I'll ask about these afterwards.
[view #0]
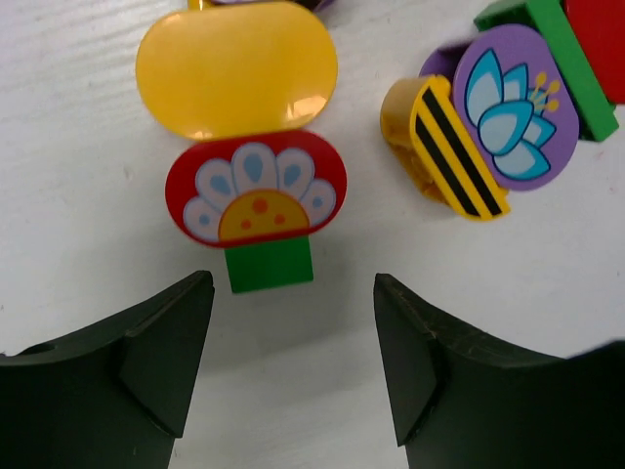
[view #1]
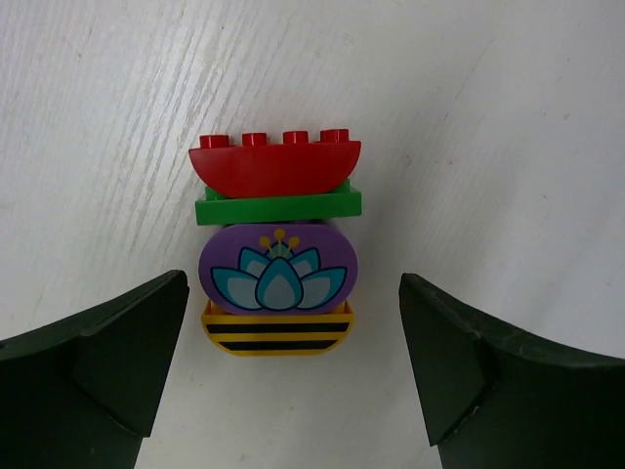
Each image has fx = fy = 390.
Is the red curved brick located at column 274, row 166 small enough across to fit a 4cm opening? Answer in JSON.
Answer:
{"answer": true}
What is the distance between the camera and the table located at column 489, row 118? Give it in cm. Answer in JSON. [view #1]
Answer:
{"answer_cm": 17.6}
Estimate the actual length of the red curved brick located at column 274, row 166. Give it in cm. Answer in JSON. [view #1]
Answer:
{"answer_cm": 6.1}
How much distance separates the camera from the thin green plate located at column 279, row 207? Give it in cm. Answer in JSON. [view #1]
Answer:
{"answer_cm": 14.7}
